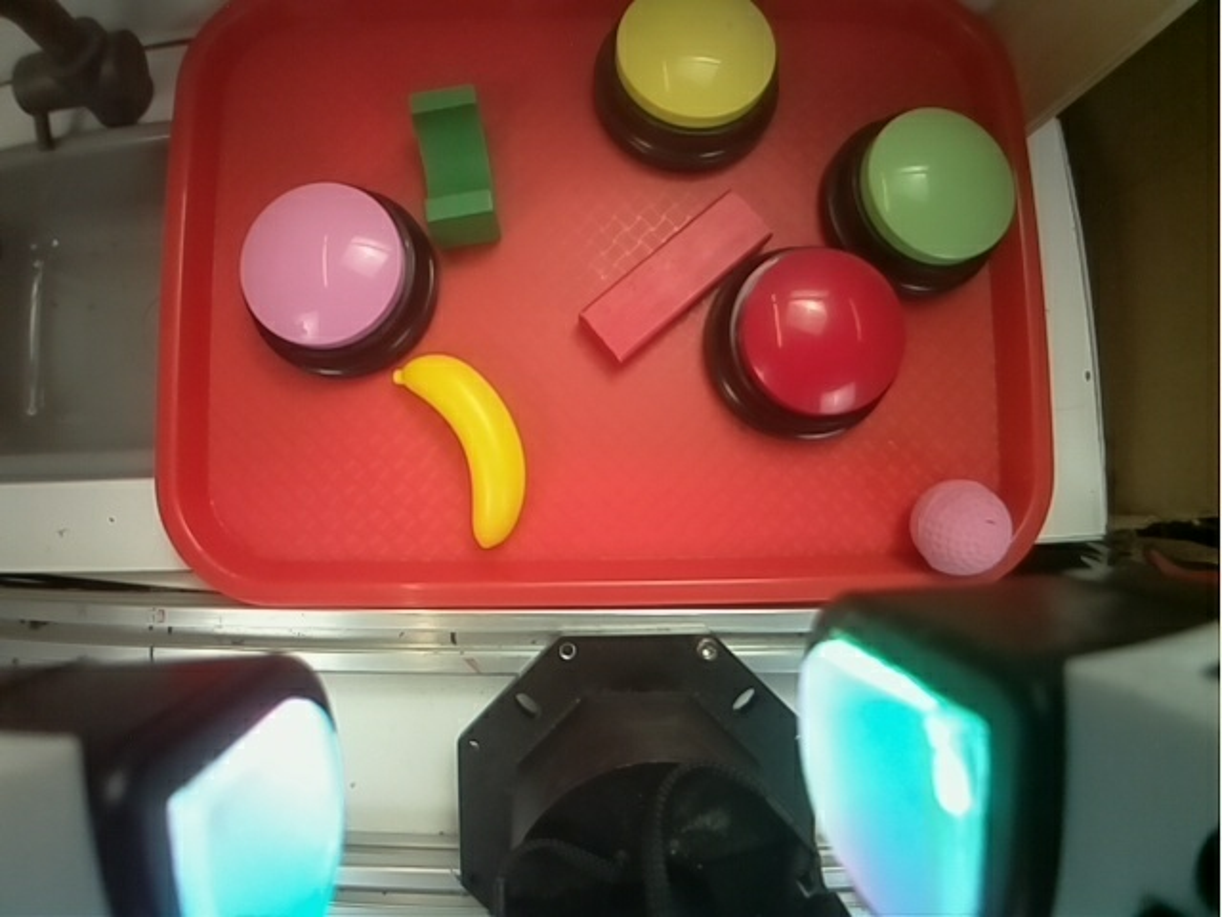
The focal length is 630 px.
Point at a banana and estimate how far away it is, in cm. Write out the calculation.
Pixel: (443, 381)
Opposite edges: (430, 356), (517, 522)
Size in pixels = √((517 - 430)² + (522 - 356)²) = 187 px
True size ≈ 8.1 cm
Distance from the camera = focal length · true size / size in pixels = 630 · 8.1 / 187 = 27.3 cm
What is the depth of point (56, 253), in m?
0.288
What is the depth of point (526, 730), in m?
0.260
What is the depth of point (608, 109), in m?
0.283
